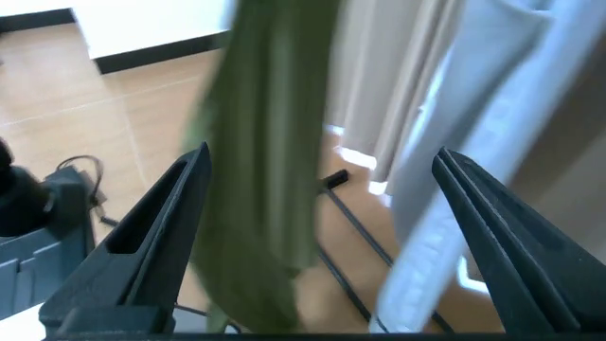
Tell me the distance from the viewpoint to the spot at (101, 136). 129.7 centimetres
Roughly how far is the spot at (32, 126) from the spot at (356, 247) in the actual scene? 149.6 centimetres
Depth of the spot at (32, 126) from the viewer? 134.7 centimetres
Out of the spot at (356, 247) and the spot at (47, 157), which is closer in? the spot at (356, 247)
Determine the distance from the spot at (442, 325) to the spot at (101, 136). 144.3 centimetres
